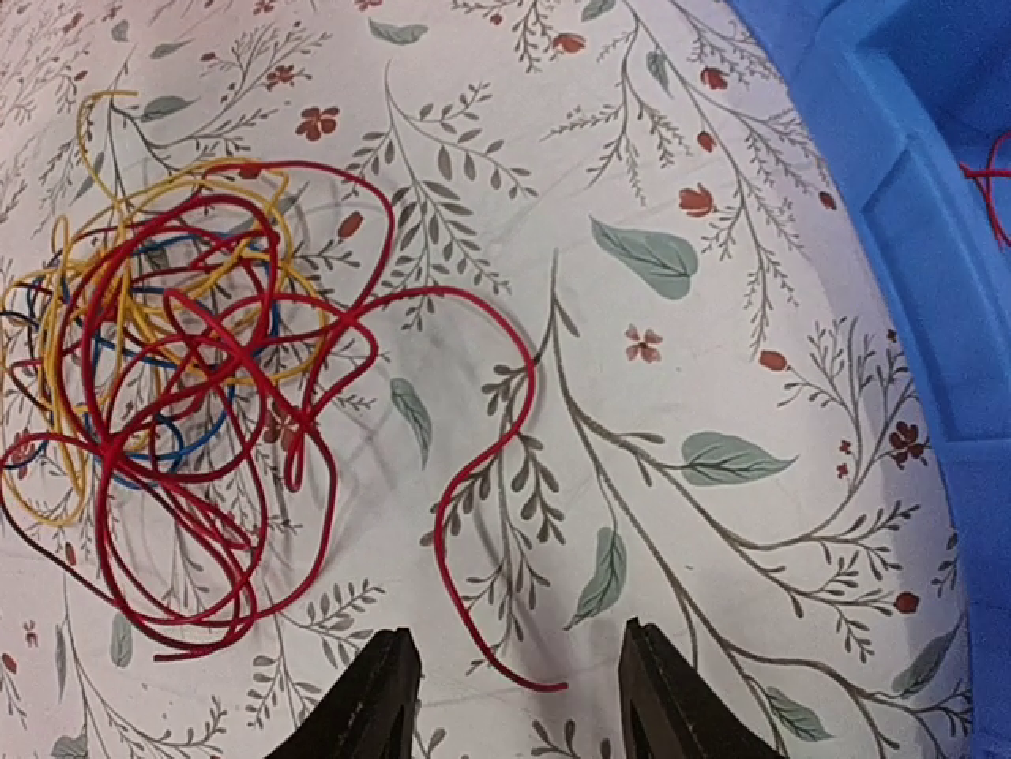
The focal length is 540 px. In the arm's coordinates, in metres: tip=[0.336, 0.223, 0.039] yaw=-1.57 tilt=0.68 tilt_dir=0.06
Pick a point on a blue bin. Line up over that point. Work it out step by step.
Blue bin: at (901, 83)
Spot straight below the gripper: (521, 616)
Offset right in the image ≈ 0.098 m
Offset up in the image ≈ 0.119 m
Image right, in the arm's axes = (cos(yaw), sin(yaw)) = (cos(-1.57), sin(-1.57)) = (0.001, -1.000)
Image up, in the arm's axes = (-sin(yaw), cos(yaw)) = (1.000, 0.001)
Move = offset right · image right + offset up · image up = 0.098 · (0.001, -1.000) + 0.119 · (1.000, 0.001) = (0.119, -0.098) m
New position = tip + move = (0.336, 0.223) + (0.119, -0.098) = (0.455, 0.125) m
Length of the move = √(0.119² + (-0.098)²) = 0.154 m
Lined up to begin with (within 0.02 m)? 0.154 ≥ 0.02, so no
